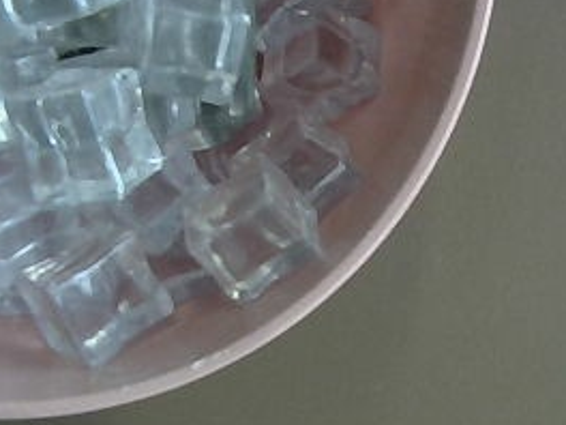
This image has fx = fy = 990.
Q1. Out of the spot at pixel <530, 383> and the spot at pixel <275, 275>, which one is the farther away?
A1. The spot at pixel <530, 383>.

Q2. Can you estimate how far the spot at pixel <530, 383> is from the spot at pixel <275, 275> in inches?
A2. About 4.6 inches.

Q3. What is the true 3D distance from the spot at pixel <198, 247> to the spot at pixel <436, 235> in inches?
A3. About 3.8 inches.

